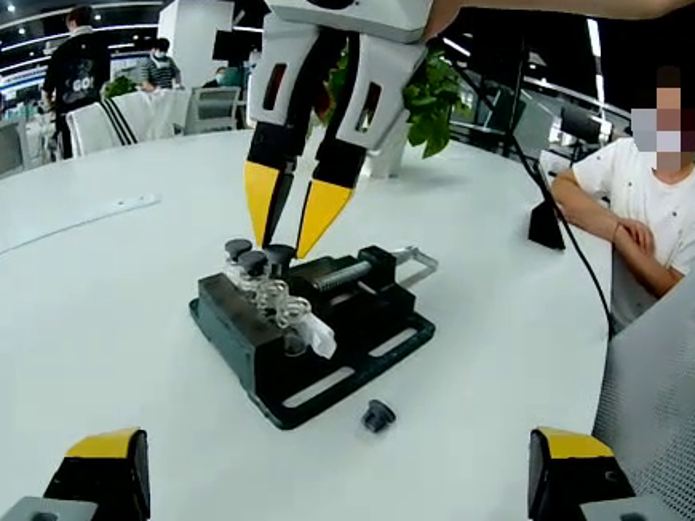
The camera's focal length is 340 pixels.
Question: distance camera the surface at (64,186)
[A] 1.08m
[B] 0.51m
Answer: B

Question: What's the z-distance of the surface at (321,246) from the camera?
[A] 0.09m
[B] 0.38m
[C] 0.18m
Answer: B

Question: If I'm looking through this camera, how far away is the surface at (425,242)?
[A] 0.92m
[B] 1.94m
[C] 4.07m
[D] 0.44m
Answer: D

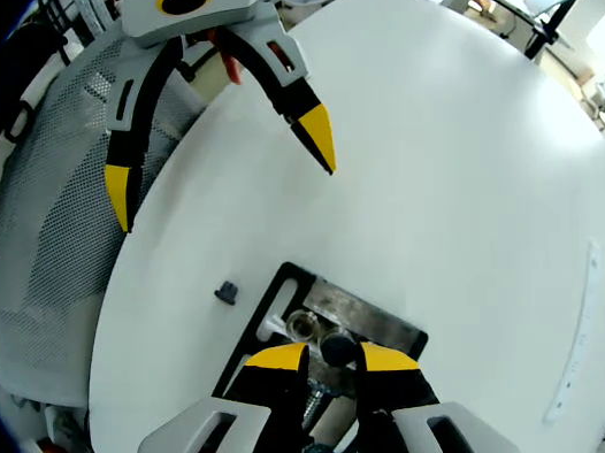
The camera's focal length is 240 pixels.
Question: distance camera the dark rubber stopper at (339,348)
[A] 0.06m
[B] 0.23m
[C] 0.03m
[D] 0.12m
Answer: D

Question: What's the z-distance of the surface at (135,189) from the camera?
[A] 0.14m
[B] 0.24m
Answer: A

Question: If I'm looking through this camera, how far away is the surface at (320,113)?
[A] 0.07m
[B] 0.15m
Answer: B

